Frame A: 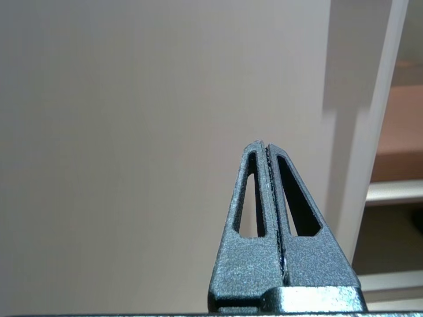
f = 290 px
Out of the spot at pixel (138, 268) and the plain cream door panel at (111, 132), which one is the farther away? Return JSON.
{"answer": "spot at pixel (138, 268)"}
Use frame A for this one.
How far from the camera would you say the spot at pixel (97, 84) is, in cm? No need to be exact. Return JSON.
{"answer_cm": 39}
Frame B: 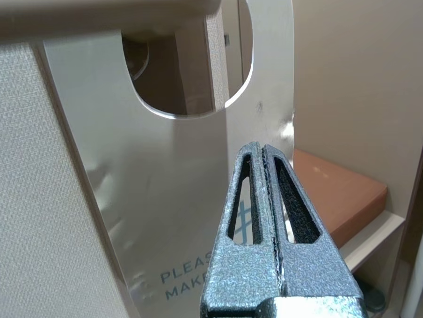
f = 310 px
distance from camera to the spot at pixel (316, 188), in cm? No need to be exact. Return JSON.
{"answer_cm": 80}
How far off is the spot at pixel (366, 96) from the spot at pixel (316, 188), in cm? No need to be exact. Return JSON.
{"answer_cm": 27}
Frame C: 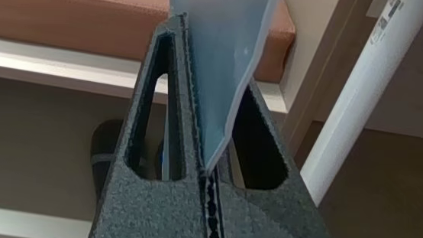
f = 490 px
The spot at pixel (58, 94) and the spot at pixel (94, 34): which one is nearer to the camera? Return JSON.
{"answer": "spot at pixel (94, 34)"}
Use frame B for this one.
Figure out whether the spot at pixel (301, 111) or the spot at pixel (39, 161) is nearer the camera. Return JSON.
{"answer": "spot at pixel (39, 161)"}
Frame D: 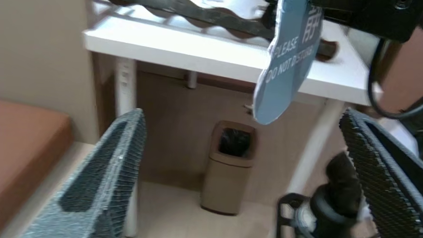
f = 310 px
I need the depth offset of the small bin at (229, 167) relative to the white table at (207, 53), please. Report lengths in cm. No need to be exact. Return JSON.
{"answer_cm": 43}
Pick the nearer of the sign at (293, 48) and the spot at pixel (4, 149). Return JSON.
{"answer": "sign at (293, 48)"}
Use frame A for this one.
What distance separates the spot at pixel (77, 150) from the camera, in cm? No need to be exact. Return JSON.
{"answer_cm": 44}
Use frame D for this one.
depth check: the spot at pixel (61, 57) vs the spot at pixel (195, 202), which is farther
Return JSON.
{"answer": "spot at pixel (195, 202)"}
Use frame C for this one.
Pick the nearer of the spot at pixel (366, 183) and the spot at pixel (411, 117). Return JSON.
{"answer": "spot at pixel (366, 183)"}
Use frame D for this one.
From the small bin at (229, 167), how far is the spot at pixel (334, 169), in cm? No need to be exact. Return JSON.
{"answer_cm": 60}
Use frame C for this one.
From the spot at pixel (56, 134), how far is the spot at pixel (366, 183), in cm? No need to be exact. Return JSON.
{"answer_cm": 70}
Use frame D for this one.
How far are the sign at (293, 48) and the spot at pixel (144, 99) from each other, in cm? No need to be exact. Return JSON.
{"answer_cm": 158}
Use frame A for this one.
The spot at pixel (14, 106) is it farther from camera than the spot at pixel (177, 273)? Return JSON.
{"answer": false}
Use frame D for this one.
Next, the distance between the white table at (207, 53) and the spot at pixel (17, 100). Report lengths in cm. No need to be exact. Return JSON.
{"answer_cm": 47}
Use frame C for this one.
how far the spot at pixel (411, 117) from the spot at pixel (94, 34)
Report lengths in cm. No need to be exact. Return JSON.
{"answer_cm": 103}
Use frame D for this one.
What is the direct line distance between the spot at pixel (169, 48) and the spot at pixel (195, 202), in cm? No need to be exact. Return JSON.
{"answer_cm": 75}
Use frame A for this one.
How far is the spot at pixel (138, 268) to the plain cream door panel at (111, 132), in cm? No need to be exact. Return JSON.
{"answer_cm": 28}
